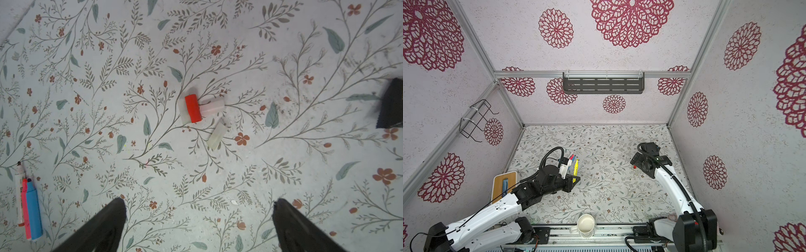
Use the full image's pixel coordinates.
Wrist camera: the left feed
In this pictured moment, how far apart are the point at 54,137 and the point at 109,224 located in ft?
1.153

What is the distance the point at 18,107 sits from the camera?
343mm

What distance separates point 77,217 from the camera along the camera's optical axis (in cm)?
31.2

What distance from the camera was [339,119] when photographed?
0.619 ft

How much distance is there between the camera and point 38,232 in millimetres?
334

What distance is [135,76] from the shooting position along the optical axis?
10.24 inches

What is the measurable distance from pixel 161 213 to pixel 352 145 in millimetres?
283

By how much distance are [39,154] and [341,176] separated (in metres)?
0.537

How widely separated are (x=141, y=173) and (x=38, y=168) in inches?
10.24

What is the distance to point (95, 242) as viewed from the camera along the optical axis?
0.070 m

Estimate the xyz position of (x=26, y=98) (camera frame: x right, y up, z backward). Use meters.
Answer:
(-0.388, 0.056, -0.335)

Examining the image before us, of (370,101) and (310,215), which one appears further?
(310,215)

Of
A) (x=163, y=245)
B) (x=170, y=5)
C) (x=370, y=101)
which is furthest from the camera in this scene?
(x=163, y=245)

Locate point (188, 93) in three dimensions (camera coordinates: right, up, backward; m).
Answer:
(-0.020, 0.047, -0.237)

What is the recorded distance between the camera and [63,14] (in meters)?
0.296

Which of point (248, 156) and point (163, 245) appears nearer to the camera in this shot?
point (248, 156)

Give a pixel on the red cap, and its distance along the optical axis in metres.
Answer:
(192, 111), 0.222 metres

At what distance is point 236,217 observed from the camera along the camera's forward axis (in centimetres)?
22.9
